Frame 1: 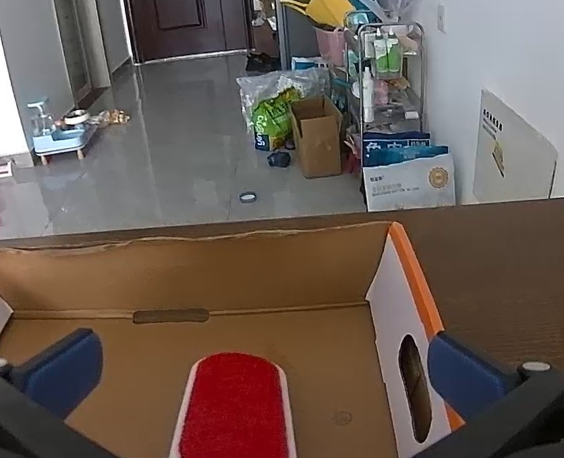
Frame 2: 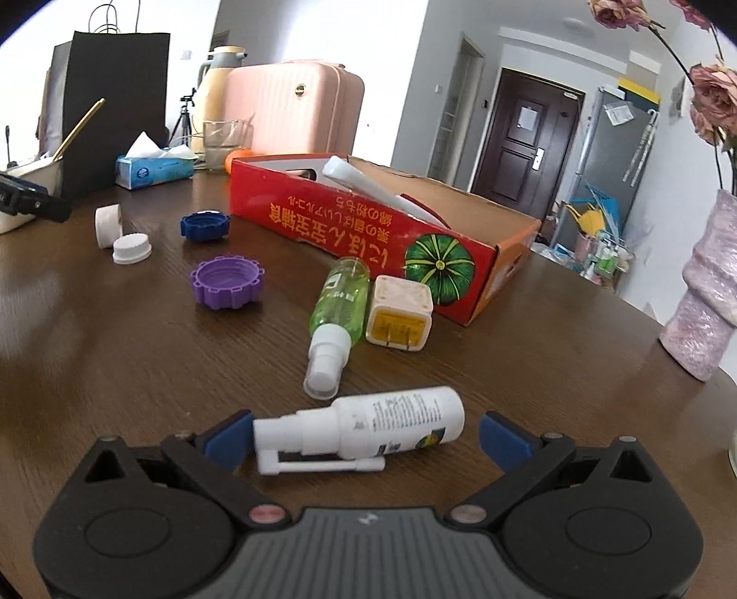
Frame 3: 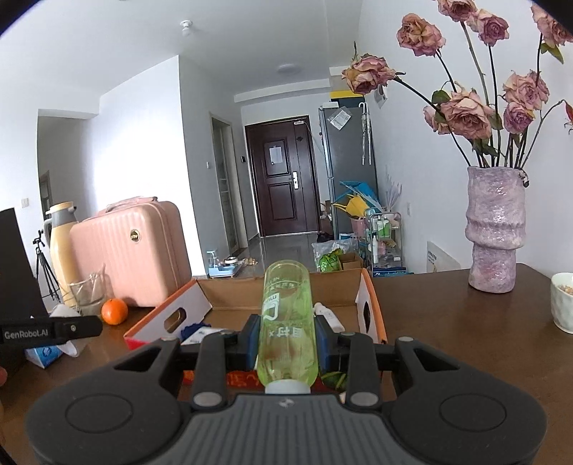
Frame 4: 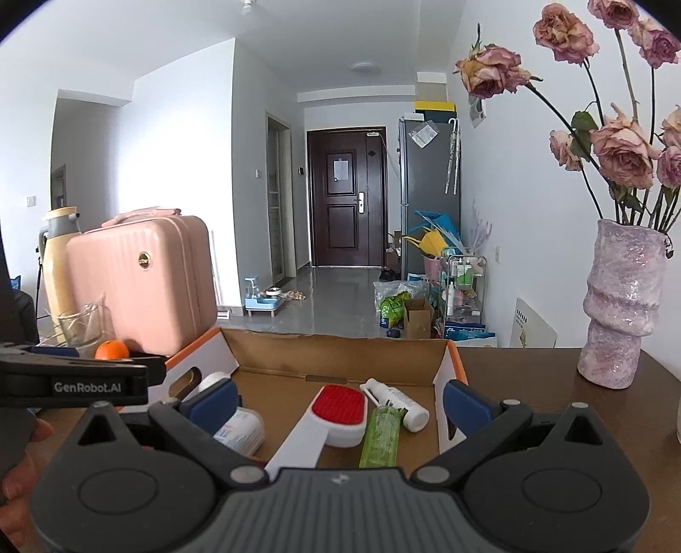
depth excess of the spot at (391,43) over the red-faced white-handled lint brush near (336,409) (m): 2.01
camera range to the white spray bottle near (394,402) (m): 0.33
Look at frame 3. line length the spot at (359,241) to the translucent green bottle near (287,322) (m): 2.47
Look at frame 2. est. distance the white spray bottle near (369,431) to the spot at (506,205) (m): 4.82
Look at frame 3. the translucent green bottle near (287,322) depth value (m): 0.12
